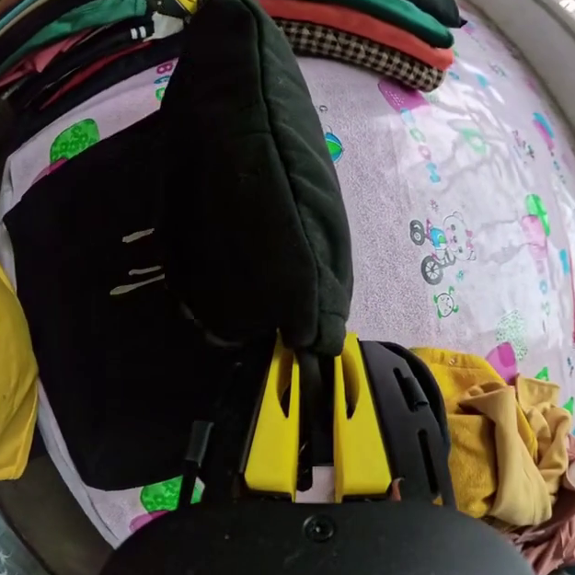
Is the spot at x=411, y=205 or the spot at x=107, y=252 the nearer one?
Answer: spot at x=107, y=252
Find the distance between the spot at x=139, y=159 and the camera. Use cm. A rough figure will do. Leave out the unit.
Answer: 40
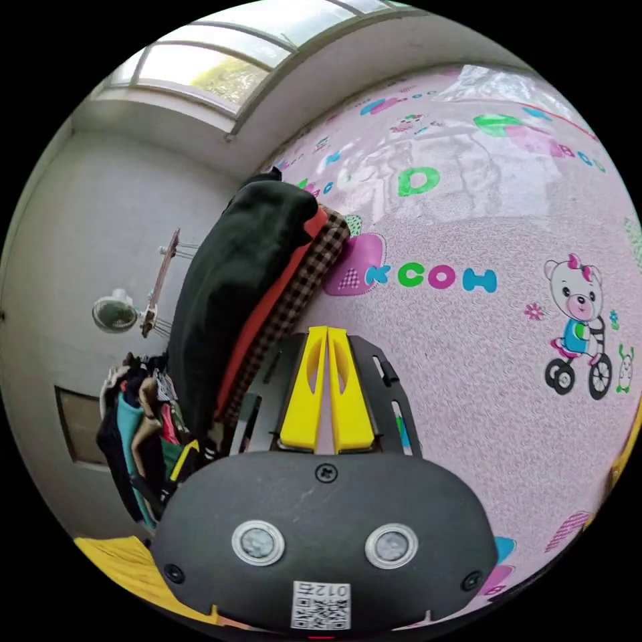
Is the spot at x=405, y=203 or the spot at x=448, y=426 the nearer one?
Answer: spot at x=448, y=426
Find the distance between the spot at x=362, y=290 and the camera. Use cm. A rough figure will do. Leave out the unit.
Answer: 27
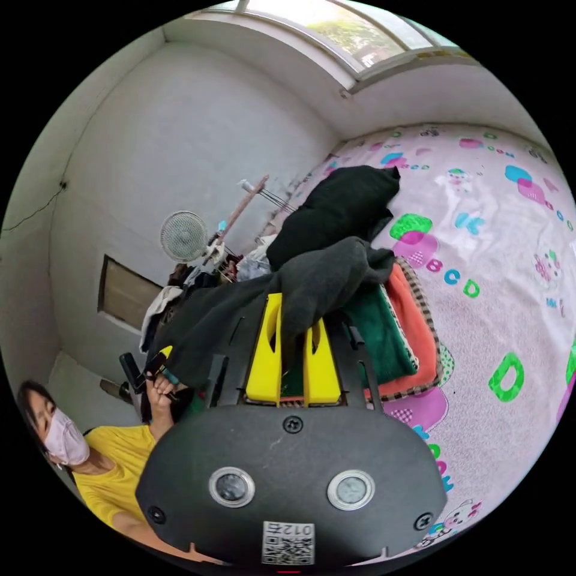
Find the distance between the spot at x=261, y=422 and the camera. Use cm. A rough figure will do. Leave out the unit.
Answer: 4
